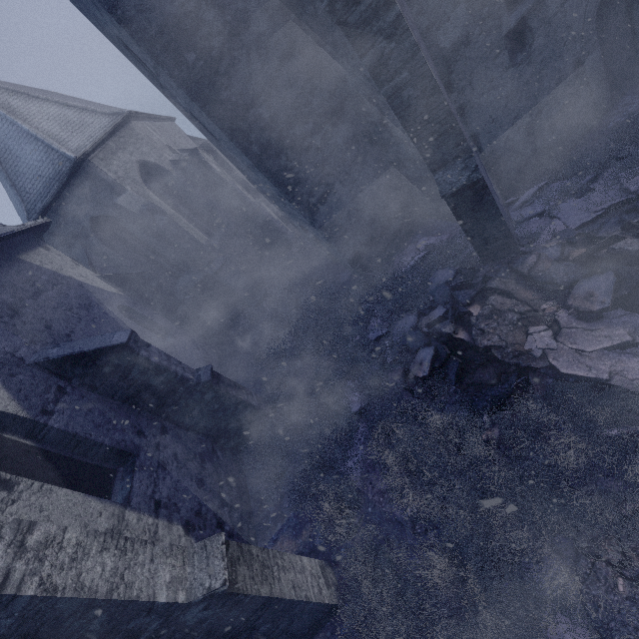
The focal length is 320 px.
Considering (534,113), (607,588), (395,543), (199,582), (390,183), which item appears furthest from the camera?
(390,183)

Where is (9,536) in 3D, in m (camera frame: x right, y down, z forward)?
(-2.78, 1.95, 2.87)

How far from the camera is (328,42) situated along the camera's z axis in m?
5.88

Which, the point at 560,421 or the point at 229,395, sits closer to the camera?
the point at 560,421

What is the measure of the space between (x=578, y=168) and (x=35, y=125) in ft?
50.7

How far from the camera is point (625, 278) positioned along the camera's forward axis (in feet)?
13.0

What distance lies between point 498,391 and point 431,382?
3.57 ft

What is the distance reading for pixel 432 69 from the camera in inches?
180

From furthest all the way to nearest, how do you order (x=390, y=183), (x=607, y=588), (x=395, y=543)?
1. (x=390, y=183)
2. (x=395, y=543)
3. (x=607, y=588)

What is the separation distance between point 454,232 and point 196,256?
8.98 meters

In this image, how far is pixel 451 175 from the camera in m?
4.86

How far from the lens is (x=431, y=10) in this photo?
15.7 feet

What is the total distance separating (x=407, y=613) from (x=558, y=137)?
27.8 ft

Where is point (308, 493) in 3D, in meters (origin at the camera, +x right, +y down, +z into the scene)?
(-0.22, 3.32, 6.09)

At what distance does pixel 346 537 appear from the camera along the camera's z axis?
5086 mm

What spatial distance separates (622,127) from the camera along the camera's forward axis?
18.6ft

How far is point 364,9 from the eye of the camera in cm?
377

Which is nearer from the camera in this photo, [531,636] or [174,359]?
[531,636]

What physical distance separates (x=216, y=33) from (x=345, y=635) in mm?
9786

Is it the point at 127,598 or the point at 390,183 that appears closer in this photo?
the point at 127,598

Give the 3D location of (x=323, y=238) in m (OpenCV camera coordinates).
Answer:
(0.11, -2.05, 8.03)

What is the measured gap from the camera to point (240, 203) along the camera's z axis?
13602 millimetres

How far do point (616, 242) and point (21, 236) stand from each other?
1435 centimetres
